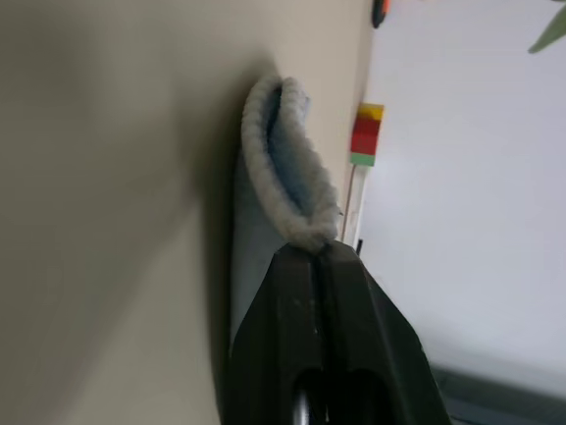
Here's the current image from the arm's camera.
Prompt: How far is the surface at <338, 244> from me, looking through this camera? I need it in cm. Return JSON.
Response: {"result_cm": 8.2}

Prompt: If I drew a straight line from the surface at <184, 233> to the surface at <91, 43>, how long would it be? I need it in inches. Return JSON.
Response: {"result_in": 1.8}

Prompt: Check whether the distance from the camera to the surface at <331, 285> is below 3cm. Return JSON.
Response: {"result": false}

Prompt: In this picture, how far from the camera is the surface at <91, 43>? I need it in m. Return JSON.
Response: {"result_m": 0.063}

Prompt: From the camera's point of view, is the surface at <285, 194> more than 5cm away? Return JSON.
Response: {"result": true}

